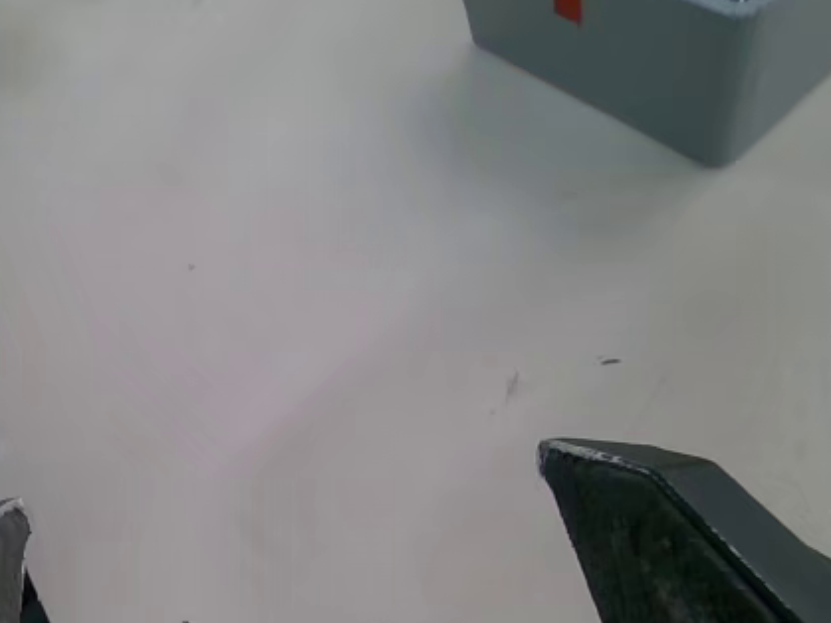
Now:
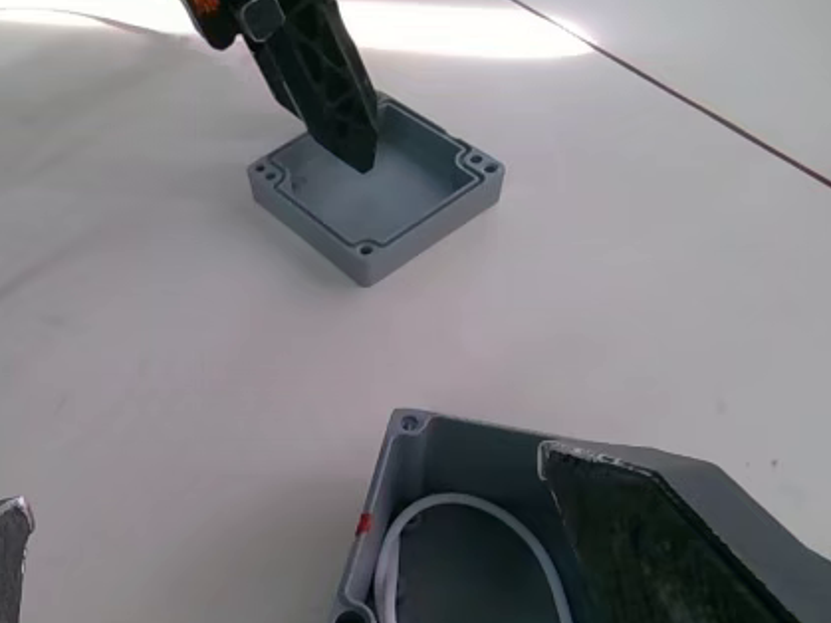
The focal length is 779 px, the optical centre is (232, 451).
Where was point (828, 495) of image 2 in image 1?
out of view
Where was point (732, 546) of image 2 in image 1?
on the gripper
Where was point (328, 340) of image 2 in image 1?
out of view
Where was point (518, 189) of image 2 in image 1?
out of view
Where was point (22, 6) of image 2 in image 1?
out of view
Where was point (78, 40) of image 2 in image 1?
out of view
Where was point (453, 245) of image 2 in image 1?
out of view
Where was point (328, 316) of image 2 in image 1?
out of view
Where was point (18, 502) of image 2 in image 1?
on the gripper
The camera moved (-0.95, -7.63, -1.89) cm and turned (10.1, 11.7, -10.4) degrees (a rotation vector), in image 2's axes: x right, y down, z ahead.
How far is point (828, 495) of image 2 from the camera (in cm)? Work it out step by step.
In image 1: out of view, so can't triangulate
Depth by eye ≈ 23.2 cm
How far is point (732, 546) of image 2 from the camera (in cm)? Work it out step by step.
In image 1: it moves with the camera, so can't triangulate
Depth by eye ≈ 6.7 cm
